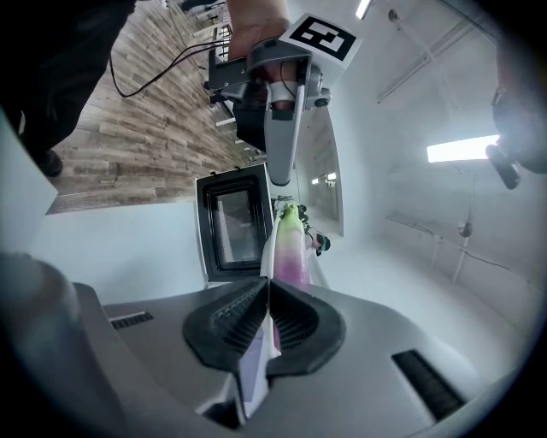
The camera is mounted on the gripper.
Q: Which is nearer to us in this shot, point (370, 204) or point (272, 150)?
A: Point (272, 150) is nearer the lens.
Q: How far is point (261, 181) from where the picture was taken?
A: Approximately 36.9 centimetres.
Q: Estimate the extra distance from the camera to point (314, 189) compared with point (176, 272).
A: 401.6 centimetres, approximately.
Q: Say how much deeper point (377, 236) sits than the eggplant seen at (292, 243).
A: 220.4 centimetres farther.
